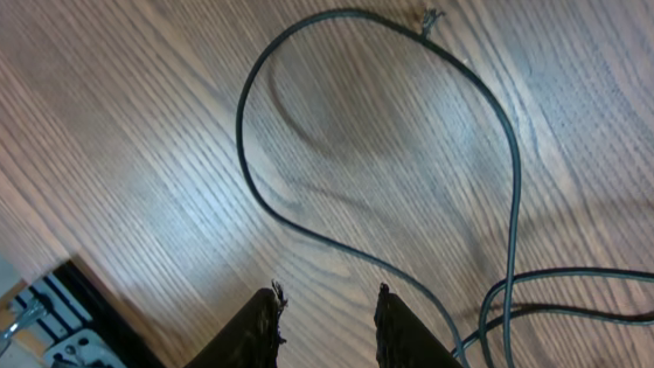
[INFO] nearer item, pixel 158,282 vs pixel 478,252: pixel 478,252
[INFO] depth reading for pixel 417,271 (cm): 27.2
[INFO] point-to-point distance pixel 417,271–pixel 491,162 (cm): 9.2
